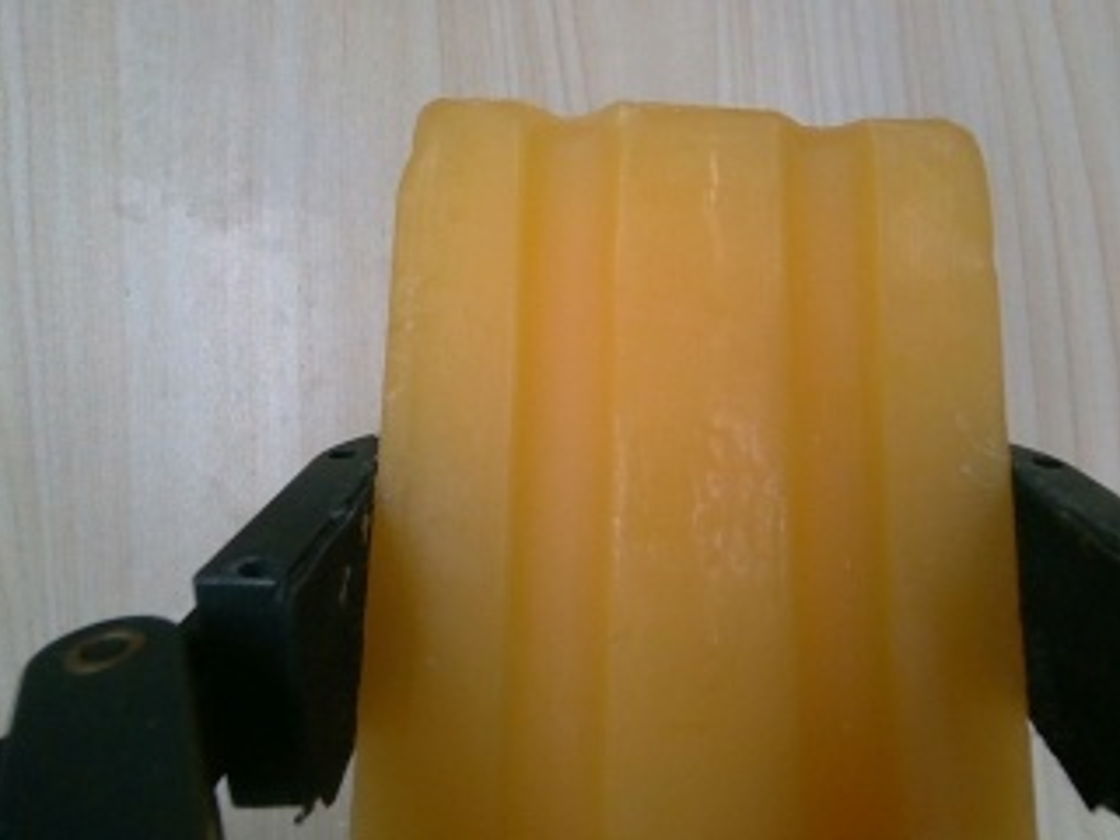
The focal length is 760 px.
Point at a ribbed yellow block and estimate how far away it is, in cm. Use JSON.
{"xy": [694, 582], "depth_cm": 7.6}
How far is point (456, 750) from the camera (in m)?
0.076
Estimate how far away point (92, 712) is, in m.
0.055
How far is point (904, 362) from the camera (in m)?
0.081
